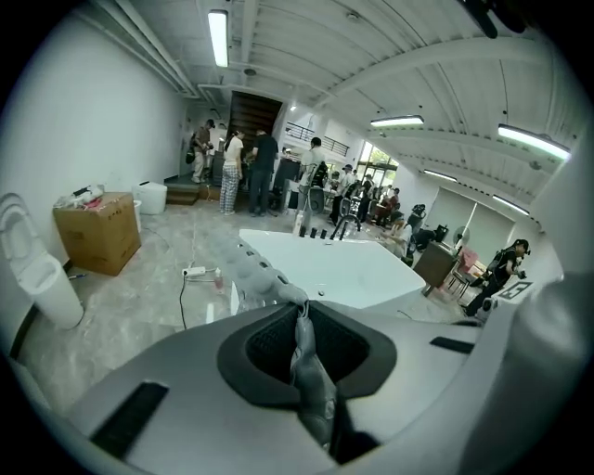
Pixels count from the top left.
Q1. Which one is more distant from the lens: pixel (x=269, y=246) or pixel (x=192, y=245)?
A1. pixel (x=192, y=245)

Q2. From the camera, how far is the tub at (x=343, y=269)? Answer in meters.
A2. 1.31 metres

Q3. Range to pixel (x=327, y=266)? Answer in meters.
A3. 1.23 metres

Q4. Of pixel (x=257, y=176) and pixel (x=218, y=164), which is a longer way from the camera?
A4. pixel (x=218, y=164)

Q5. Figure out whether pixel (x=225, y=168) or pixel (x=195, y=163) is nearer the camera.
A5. pixel (x=225, y=168)

